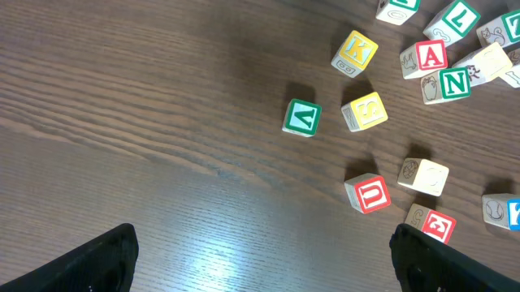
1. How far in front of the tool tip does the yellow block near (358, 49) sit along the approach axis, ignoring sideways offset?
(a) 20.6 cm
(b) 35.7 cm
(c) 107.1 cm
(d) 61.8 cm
a
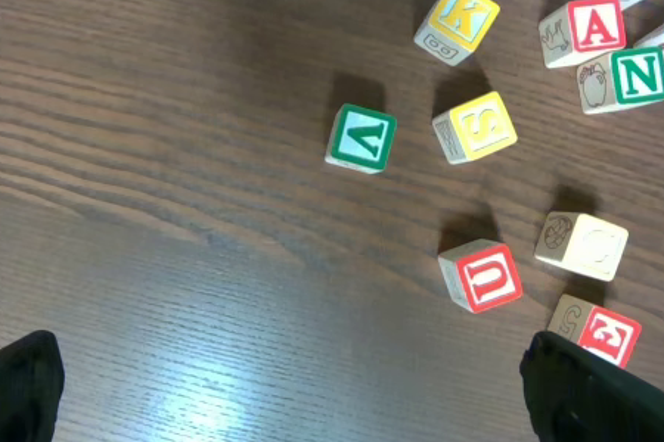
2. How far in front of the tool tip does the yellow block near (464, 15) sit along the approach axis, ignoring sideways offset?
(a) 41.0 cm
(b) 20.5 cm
b
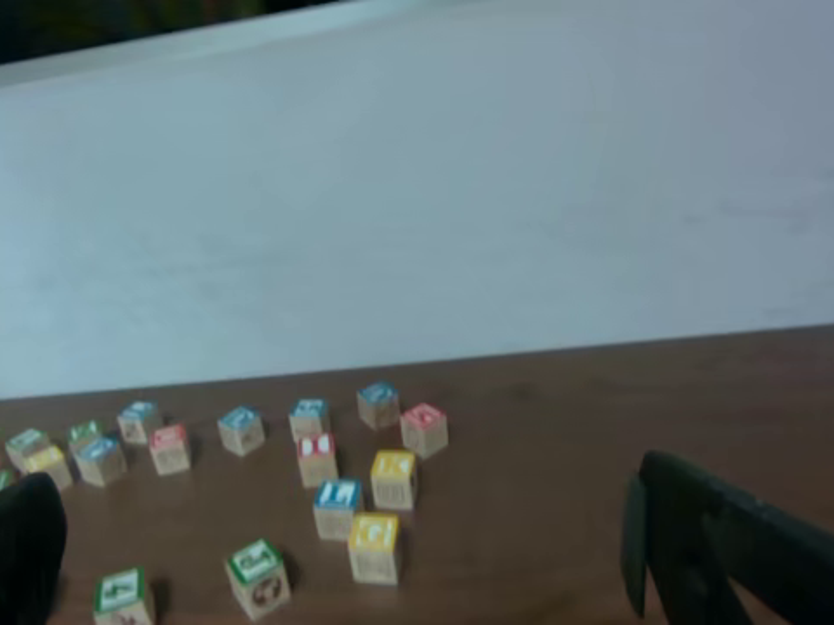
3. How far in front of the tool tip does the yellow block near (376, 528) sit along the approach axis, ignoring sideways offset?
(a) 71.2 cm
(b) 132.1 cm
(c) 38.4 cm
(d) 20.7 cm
d
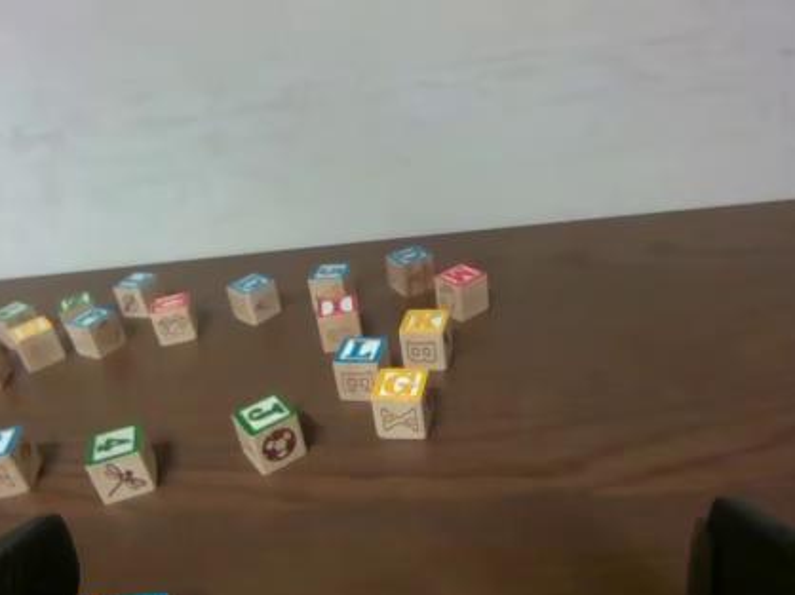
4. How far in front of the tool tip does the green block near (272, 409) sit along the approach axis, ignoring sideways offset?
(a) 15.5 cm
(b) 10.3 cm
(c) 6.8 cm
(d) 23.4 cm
d
